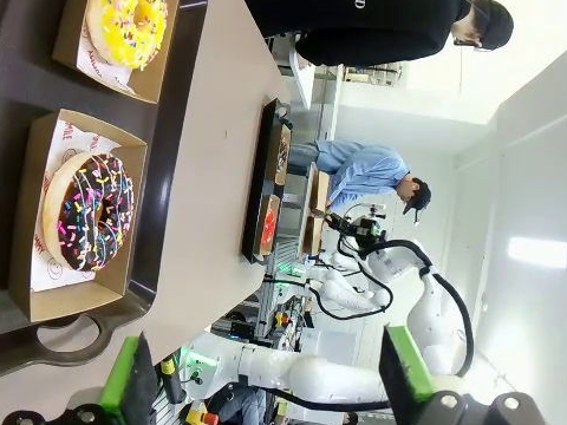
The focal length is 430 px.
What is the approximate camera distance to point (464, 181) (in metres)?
4.376

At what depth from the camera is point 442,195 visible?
14.938ft

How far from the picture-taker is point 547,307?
2372 mm

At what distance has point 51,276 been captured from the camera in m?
0.299

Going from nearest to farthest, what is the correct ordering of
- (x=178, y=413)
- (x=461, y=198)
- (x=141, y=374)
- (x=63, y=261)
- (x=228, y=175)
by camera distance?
1. (x=141, y=374)
2. (x=63, y=261)
3. (x=228, y=175)
4. (x=178, y=413)
5. (x=461, y=198)

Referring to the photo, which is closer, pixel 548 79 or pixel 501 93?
pixel 548 79

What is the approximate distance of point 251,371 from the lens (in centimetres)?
109.7

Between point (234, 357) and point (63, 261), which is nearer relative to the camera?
point (63, 261)

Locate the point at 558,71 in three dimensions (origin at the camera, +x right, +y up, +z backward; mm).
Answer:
(2035, 1026, -2586)

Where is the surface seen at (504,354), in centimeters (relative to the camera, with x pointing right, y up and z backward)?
(165.0, -107.0, -278.2)

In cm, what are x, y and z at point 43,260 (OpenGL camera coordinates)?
(-18.2, -3.7, -28.9)

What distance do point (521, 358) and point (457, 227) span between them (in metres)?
2.007

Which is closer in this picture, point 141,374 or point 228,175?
point 141,374

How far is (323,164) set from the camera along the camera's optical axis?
2.704 meters

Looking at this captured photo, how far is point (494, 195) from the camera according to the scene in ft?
11.707

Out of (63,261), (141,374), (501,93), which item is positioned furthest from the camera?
(501,93)

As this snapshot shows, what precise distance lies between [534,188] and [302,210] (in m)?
1.796

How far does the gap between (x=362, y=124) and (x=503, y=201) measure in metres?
1.675

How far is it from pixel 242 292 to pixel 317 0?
70.3cm

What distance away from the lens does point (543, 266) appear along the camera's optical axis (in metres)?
2.530

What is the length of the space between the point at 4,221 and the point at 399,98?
14.247ft

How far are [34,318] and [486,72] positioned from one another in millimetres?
4534

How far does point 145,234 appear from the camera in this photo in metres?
0.456
